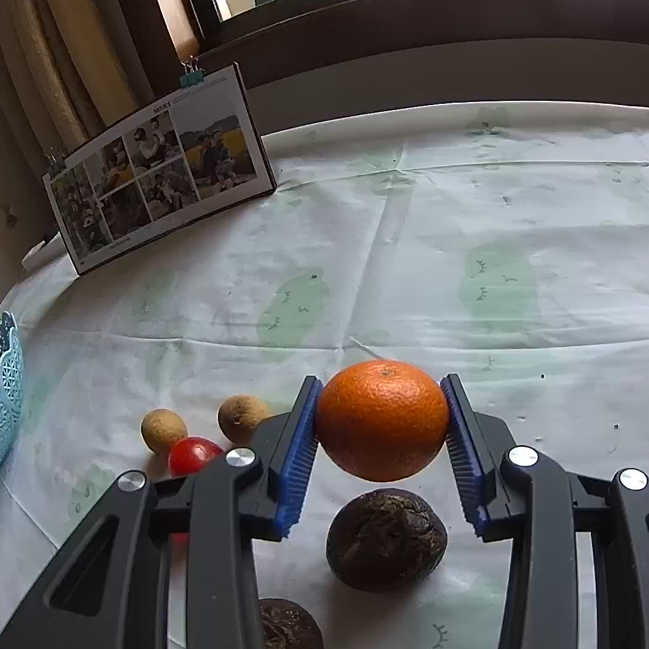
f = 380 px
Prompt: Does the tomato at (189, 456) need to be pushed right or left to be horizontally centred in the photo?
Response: right

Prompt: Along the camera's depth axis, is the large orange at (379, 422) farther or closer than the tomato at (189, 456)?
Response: closer

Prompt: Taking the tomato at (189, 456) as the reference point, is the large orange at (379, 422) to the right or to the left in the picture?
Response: right

